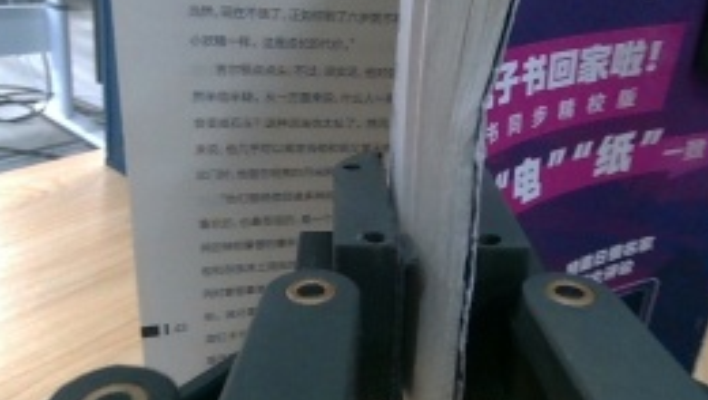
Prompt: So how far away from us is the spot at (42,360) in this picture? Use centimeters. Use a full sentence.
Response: From the lens, the spot at (42,360) is about 30.0 cm away.

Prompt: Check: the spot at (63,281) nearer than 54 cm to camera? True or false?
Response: true

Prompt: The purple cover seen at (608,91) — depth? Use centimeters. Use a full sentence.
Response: The distance from the camera to the purple cover seen at (608,91) is 15.6 cm.

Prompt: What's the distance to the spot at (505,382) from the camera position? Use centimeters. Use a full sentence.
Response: Measured from the camera, the spot at (505,382) is 8.1 cm away.

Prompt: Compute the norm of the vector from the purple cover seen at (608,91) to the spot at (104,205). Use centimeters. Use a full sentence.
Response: A straight line from the purple cover seen at (608,91) to the spot at (104,205) would be 38.0 cm long.

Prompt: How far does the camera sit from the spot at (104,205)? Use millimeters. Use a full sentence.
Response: The spot at (104,205) is at a depth of 439 mm.

